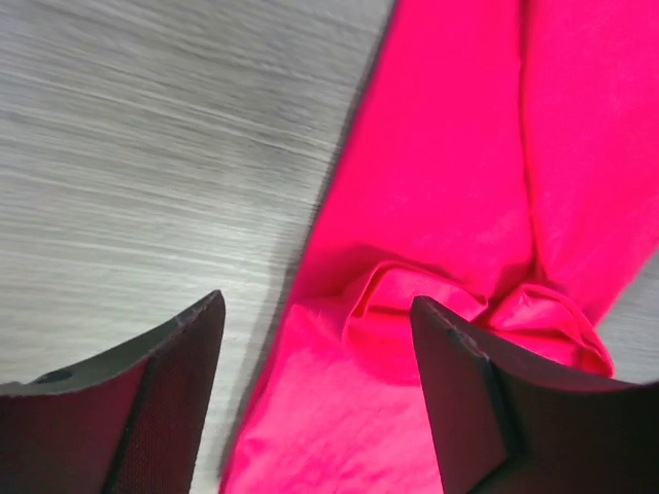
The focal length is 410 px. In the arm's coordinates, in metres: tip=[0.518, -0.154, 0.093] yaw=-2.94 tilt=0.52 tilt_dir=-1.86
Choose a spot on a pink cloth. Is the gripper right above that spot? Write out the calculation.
Pink cloth: at (522, 225)
Going straight down, the gripper lands at: (286, 230)
Offset right in the picture ≈ 0.140 m
Offset up in the picture ≈ -0.007 m
Picture right, in the arm's axes = (cos(yaw), sin(yaw)) = (cos(-2.94), sin(-2.94)) = (-0.980, -0.200)
Picture up, in the arm's axes = (-sin(yaw), cos(yaw)) = (0.200, -0.980)
Move = offset right × picture right + offset up × picture up = 0.140 × (-0.980, -0.200) + (-0.007) × (0.200, -0.980) = (-0.139, -0.021) m
Goal = tip + move = (0.518, -0.154) + (-0.139, -0.021) = (0.379, -0.175) m
Length of the move = √((-0.139)² + (-0.021)²) = 0.141 m
Lined up (within 0.02 m)? 0.141 ≥ 0.02, so no
